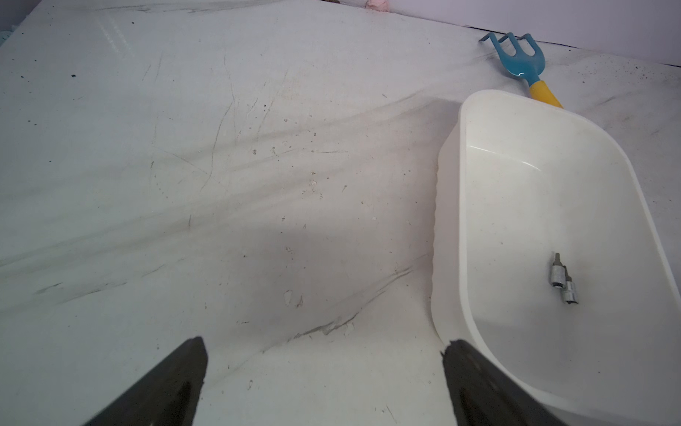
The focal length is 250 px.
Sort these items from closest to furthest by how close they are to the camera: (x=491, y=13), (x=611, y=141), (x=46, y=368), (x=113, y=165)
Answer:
(x=46, y=368)
(x=113, y=165)
(x=611, y=141)
(x=491, y=13)

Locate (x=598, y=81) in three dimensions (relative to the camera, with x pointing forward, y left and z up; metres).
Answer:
(0.414, -0.408, 0.195)

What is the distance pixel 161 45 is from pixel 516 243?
0.460 metres

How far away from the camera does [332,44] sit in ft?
1.144

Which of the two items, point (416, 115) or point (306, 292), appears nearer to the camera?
point (306, 292)

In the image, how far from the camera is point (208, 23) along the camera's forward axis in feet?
1.073

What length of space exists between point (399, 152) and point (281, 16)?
262mm

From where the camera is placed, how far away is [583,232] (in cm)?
25.9

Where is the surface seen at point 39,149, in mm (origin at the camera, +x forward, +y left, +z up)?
(221, 284, 56)

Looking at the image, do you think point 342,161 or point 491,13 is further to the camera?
point 491,13

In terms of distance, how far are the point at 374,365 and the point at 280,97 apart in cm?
27.8

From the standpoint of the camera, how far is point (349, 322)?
206 millimetres

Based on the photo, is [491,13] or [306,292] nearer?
[306,292]

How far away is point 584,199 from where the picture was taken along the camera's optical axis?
267mm

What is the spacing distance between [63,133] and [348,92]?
0.302 metres

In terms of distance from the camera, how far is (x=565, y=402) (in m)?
0.147

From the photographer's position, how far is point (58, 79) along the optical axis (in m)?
0.255

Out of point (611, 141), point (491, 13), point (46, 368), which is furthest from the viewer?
point (491, 13)

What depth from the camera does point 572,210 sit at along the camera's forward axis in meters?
0.275

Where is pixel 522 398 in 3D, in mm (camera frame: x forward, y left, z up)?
(68, -48, -46)

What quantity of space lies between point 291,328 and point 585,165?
0.329 meters

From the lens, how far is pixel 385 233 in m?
0.242

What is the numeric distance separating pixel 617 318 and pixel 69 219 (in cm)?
46.4
